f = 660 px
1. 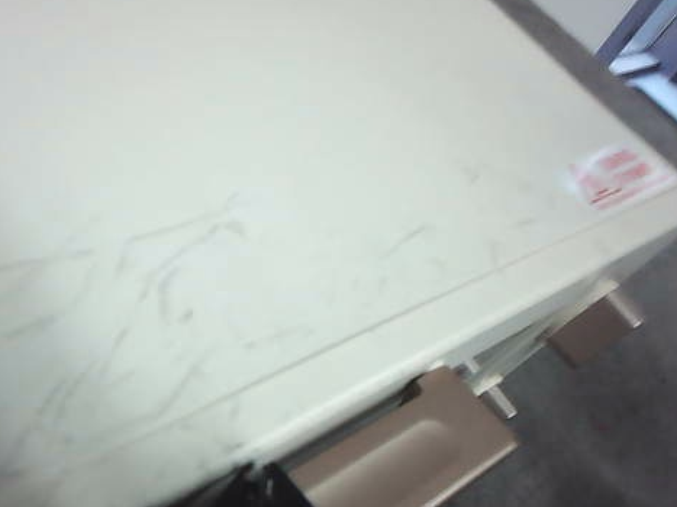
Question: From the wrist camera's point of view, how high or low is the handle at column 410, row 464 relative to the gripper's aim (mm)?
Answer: Down by 10 millimetres

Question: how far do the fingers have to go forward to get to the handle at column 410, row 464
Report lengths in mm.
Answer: Approx. 15 millimetres

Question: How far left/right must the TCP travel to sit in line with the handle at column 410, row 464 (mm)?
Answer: Right by 34 millimetres

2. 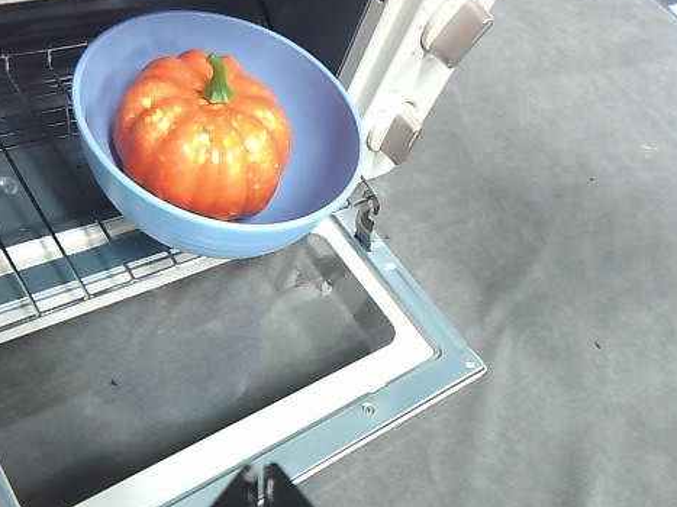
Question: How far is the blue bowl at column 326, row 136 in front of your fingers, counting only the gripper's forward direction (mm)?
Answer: Approx. 247 millimetres

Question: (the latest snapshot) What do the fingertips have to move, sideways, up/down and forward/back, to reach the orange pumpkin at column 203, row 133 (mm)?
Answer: Left by 26 millimetres, up by 49 millimetres and forward by 196 millimetres

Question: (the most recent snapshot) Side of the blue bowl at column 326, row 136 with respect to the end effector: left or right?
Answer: Right

